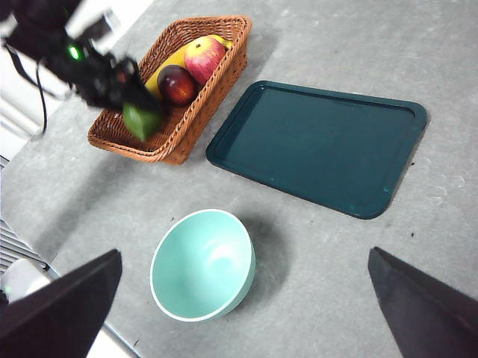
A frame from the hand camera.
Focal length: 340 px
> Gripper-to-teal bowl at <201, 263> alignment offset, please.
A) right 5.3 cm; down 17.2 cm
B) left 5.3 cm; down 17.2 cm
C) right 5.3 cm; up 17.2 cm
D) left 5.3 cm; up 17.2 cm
B
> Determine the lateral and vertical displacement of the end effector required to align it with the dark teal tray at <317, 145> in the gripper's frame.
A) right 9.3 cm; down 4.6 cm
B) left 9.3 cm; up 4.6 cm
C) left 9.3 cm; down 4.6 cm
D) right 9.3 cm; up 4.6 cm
A
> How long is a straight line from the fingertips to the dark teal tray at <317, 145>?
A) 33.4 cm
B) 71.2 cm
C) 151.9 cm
A
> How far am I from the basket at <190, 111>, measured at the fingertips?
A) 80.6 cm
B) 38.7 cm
B
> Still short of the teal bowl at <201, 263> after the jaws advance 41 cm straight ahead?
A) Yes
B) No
B
